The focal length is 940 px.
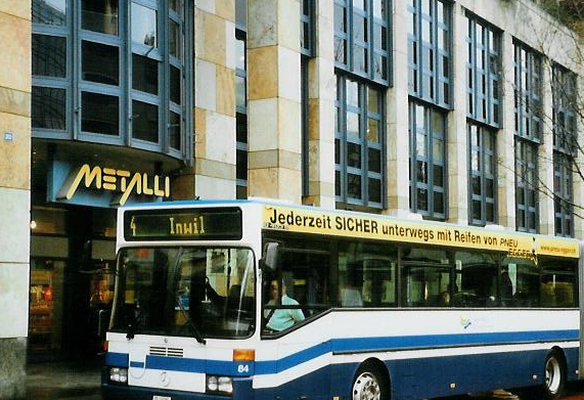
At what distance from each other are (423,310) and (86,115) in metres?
7.36

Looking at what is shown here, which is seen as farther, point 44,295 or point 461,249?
point 44,295

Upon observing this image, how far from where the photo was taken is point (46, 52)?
1717 centimetres

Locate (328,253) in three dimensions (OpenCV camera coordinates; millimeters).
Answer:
(502, 725, 12756)

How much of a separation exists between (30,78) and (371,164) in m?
13.9

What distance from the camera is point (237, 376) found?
37.2ft

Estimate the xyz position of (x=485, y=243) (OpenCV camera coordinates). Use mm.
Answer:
(3303, 750, 15887)

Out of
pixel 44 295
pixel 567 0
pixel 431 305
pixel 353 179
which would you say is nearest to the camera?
pixel 431 305

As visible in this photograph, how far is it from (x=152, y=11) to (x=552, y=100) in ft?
69.5

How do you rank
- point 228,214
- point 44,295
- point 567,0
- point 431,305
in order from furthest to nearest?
1. point 567,0
2. point 44,295
3. point 431,305
4. point 228,214

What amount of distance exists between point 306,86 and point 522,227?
15.9 metres

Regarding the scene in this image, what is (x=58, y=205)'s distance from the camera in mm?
20926

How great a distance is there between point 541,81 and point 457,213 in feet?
29.0

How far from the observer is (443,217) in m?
31.9

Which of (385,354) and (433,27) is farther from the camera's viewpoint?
(433,27)

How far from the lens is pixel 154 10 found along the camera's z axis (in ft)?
62.1

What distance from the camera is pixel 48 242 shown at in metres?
22.8

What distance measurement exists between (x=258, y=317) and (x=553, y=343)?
8.18 meters

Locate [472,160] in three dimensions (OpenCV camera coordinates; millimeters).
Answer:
(6538, -1451, 33867)

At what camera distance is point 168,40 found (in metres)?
19.2

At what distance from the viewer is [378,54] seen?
93.3 feet

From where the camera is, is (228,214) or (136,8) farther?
(136,8)

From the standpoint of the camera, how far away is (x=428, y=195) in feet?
102
